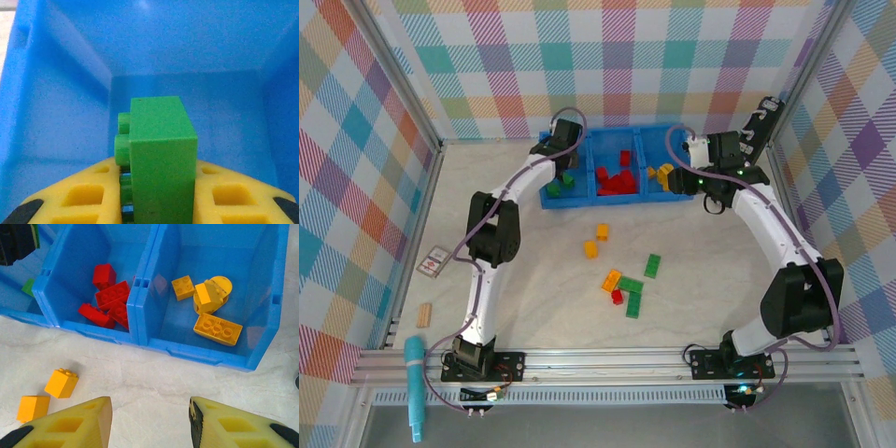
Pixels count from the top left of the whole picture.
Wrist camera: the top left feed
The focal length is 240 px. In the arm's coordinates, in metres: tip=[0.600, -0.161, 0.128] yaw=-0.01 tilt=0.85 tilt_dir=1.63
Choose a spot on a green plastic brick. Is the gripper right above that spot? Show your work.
Green plastic brick: pixel (161, 155)
Spot straight below the gripper: (156, 173)
Gap right in the image: about 0.004 m
Gap up in the image: about 0.003 m
Image right, in the arm's axes = (cos(yaw), sin(yaw)) = (cos(-0.01), sin(-0.01)) = (1.000, -0.010)
Image up, in the arm's axes = (-sin(yaw), cos(yaw)) = (0.010, 1.000)
Move = gap right * image right + gap up * image up = 0.004 * (1.000, -0.010) + 0.003 * (0.010, 1.000) = (0.004, 0.003) m
New position = tip + move = (0.600, -0.161) + (0.004, 0.003) = (0.604, -0.158) m
Length of the move = sqrt(0.004^2 + 0.003^2) = 0.005 m
Lined up (within 0.02 m)? 0.005 < 0.02, so yes
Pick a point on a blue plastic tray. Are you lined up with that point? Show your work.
Blue plastic tray: pixel (140, 2)
Spot straight below the gripper: (156, 173)
Gap right in the image: about -0.007 m
Gap up in the image: about 0.079 m
Image right, in the arm's axes = (cos(yaw), sin(yaw)) = (cos(-0.01), sin(-0.01)) = (1.000, -0.010)
Image up, in the arm's axes = (-sin(yaw), cos(yaw)) = (0.010, 1.000)
Move = gap right * image right + gap up * image up = -0.007 * (1.000, -0.010) + 0.079 * (0.010, 1.000) = (-0.006, 0.079) m
New position = tip + move = (0.600, -0.161) + (-0.006, 0.079) = (0.594, -0.082) m
Length of the move = sqrt((-0.006)^2 + 0.079^2) = 0.079 m
Lined up (within 0.02 m)? 0.079 >= 0.02, so no
